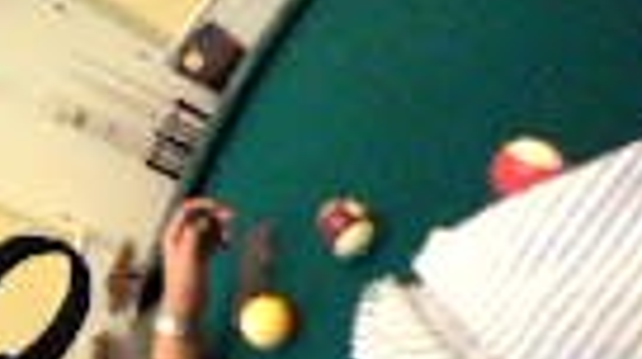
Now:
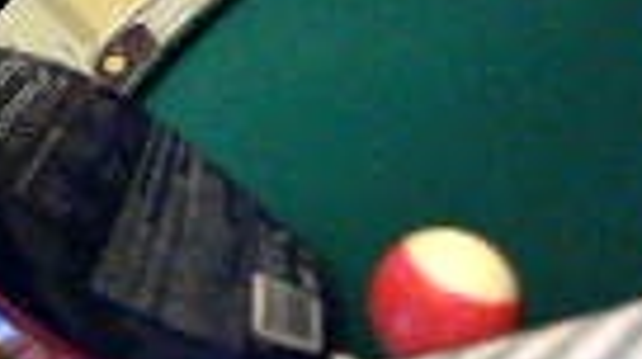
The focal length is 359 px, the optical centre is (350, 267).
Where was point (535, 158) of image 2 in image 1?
[564, 89]
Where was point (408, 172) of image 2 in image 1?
[487, 109]
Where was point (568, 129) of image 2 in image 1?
[584, 68]
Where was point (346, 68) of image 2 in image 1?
[430, 43]
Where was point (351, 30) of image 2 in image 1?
[425, 11]
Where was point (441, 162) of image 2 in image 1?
[507, 100]
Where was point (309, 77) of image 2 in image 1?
[402, 53]
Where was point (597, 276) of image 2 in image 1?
hidden
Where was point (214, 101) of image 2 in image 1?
[324, 80]
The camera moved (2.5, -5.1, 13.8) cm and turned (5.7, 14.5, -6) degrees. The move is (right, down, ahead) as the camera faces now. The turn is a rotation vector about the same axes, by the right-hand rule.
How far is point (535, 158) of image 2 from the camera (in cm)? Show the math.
Same point in image 1: (564, 89)
Lens distortion: too large to triangulate
Estimated depth ~ 18.5 cm
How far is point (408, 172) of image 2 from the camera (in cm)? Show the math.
Same point in image 1: (487, 109)
Lens distortion: too large to triangulate
Estimated depth ~ 22.4 cm
